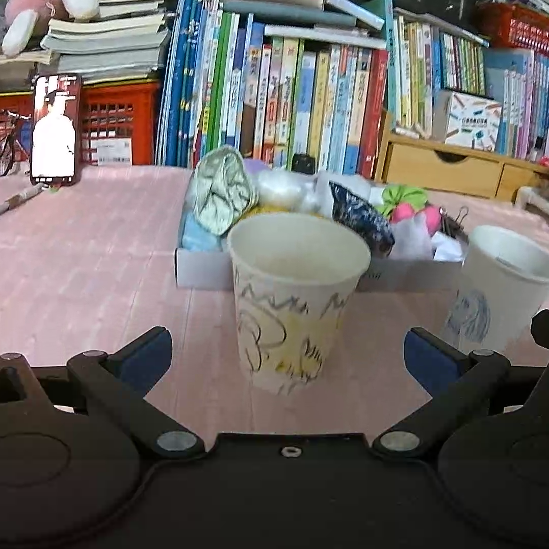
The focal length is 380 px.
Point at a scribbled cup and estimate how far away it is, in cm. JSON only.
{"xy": [293, 305], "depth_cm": 17.5}
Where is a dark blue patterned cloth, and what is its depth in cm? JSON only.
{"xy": [359, 216], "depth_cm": 33.0}
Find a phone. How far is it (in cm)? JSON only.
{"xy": [56, 129], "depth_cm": 45.1}
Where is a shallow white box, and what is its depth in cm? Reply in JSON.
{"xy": [201, 267], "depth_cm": 28.6}
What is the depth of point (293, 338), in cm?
18.8
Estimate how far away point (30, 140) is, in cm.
44.5
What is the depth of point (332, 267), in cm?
21.6
